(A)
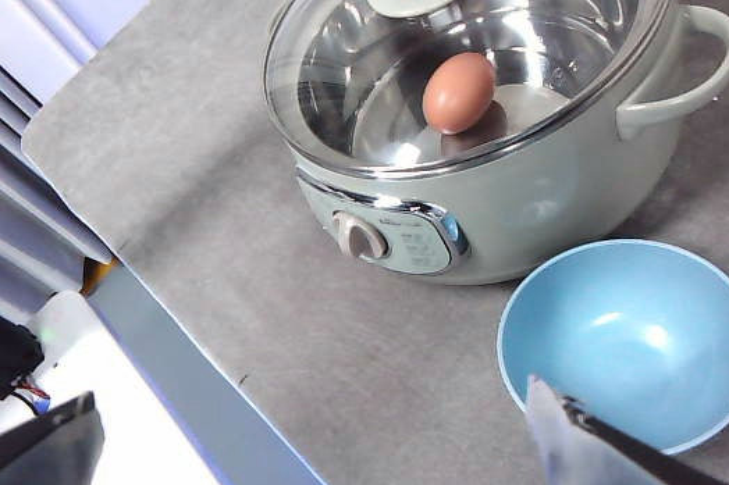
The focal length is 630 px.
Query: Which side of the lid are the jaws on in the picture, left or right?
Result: left
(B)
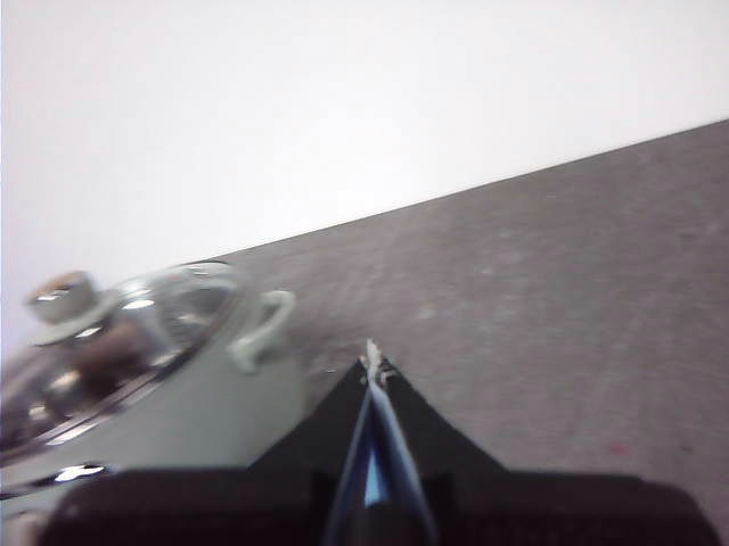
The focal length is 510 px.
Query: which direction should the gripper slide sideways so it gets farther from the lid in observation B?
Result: right
